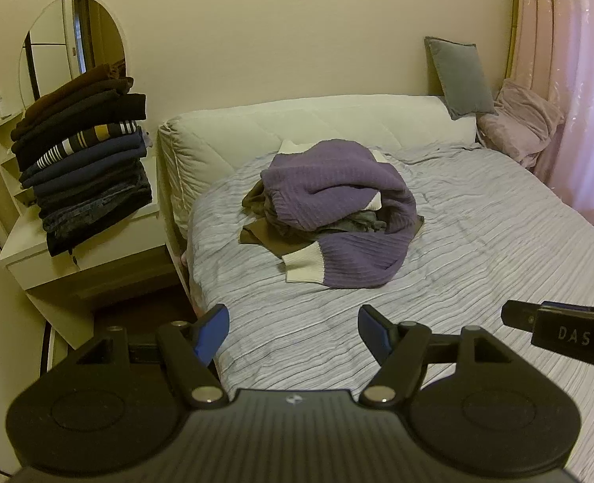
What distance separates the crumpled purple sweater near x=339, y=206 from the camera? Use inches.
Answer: 23.0
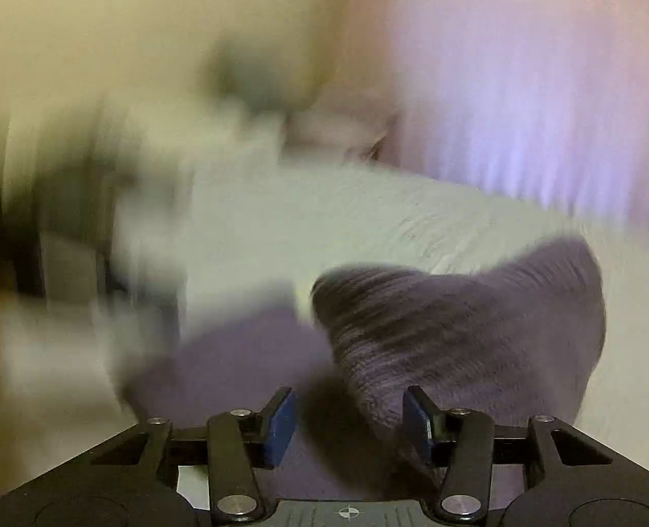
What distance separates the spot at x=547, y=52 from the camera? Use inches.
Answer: 53.3
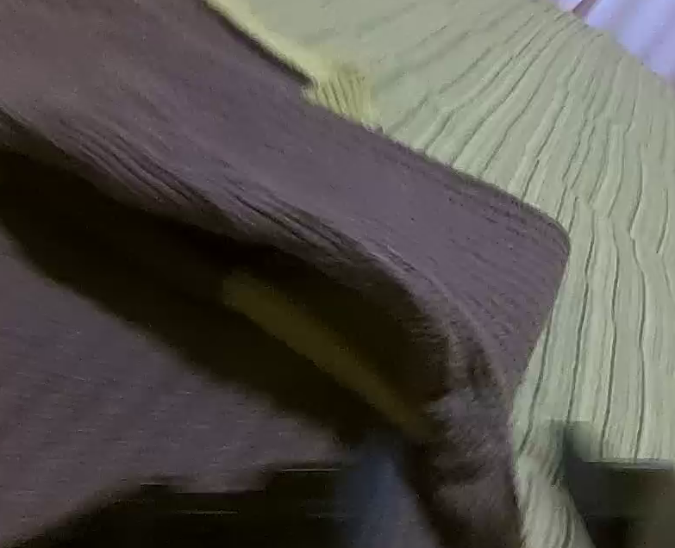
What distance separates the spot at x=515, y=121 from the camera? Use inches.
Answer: 17.0
